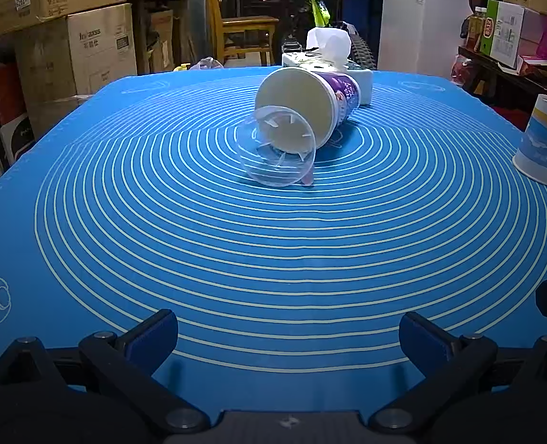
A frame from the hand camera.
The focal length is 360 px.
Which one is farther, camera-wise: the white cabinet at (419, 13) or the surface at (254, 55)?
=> the surface at (254, 55)
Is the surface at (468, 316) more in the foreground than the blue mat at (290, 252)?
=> yes
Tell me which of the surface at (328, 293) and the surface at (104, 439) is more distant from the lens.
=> the surface at (328, 293)
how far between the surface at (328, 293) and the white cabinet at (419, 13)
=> 153.2 cm
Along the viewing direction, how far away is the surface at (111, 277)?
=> 20.1 cm
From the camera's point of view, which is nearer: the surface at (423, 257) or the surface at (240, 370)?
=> the surface at (240, 370)
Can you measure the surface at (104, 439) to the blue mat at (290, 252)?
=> 17.5 cm
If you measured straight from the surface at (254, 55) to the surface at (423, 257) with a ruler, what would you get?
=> 236.0 cm
